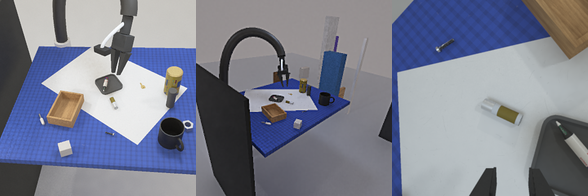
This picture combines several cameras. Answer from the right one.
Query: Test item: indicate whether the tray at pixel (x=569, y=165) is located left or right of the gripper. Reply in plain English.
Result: Aligning the TCP with the tray at pixel (x=569, y=165) requires a shift to the right.
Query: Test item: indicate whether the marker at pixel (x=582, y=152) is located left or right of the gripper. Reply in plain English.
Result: Aligning the TCP with the marker at pixel (x=582, y=152) requires a shift to the right.
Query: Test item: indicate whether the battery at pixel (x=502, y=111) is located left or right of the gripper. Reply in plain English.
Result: Aligning the TCP with the battery at pixel (x=502, y=111) requires a shift to the left.
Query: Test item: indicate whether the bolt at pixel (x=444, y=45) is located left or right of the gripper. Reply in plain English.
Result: Aligning the TCP with the bolt at pixel (x=444, y=45) requires a shift to the left.
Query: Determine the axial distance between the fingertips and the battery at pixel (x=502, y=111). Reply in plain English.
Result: Only counting the approach direction, the battery at pixel (x=502, y=111) is forward of the fingertip plane by 4.6 in.
